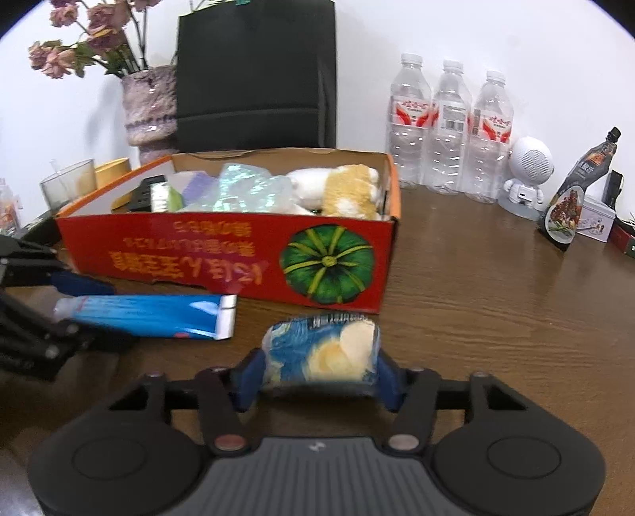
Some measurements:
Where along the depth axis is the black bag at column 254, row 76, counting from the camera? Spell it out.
Thirteen inches
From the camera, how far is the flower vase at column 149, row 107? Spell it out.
Sixteen inches
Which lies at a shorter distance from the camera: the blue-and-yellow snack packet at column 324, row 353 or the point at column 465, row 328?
The blue-and-yellow snack packet at column 324, row 353
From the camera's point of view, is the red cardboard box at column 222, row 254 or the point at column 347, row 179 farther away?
The point at column 347, row 179
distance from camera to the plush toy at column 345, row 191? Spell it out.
Eleven inches
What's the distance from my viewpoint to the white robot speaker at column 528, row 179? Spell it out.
Fourteen inches
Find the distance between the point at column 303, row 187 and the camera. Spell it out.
Twelve inches
